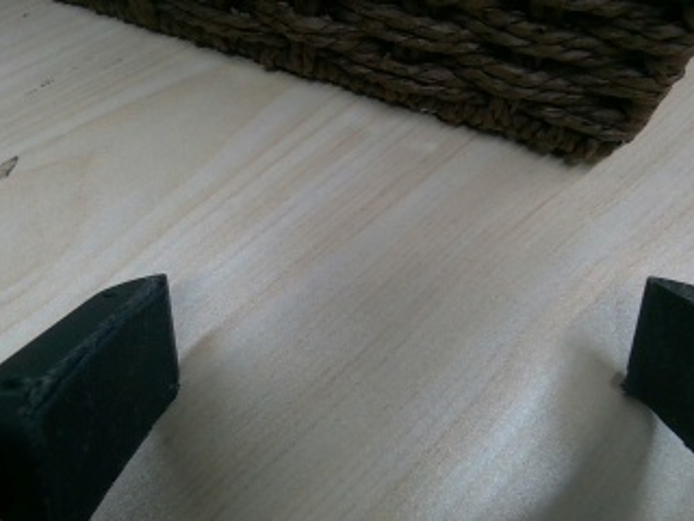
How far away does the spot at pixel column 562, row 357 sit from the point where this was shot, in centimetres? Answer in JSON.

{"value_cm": 9.9}

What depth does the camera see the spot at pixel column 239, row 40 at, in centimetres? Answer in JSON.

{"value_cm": 13.9}

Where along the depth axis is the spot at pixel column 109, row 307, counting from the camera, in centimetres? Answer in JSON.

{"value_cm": 7.2}

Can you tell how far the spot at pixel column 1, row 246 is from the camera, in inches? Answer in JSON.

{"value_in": 4.5}

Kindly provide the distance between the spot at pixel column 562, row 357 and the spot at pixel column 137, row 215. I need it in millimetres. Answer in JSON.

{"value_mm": 105}

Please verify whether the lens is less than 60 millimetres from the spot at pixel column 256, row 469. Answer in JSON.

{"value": false}

